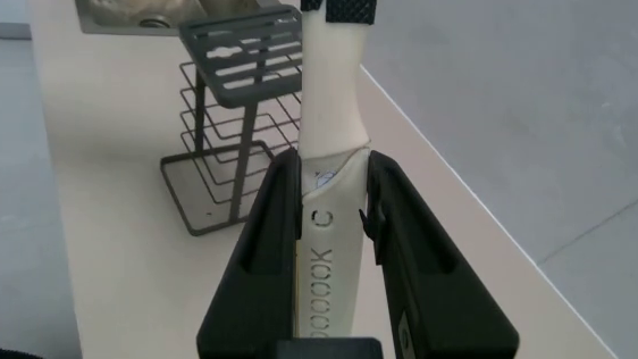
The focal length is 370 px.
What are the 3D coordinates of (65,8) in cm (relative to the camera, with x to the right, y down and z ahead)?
(-39.8, -26.8, 55.9)

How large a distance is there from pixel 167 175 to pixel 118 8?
0.352 metres

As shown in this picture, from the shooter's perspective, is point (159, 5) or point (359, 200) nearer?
point (359, 200)

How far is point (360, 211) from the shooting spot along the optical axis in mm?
117

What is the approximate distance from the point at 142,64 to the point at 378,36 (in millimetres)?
473

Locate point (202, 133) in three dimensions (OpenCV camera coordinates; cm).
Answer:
(-14.1, -5.6, 44.4)

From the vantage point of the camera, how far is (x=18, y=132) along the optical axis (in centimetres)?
124.1

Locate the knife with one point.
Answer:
(330, 116)

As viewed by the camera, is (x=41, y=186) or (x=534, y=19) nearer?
(x=534, y=19)

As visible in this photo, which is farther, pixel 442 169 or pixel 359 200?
pixel 442 169

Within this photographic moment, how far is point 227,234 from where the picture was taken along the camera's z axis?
1.350 ft

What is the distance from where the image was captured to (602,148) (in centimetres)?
50.4

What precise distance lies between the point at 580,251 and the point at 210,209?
530mm

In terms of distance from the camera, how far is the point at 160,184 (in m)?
0.424

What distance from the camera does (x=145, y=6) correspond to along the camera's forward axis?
61.4 centimetres

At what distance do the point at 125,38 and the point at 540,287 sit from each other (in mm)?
691

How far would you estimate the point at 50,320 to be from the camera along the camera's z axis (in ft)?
3.149

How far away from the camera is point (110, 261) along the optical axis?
1.187 ft
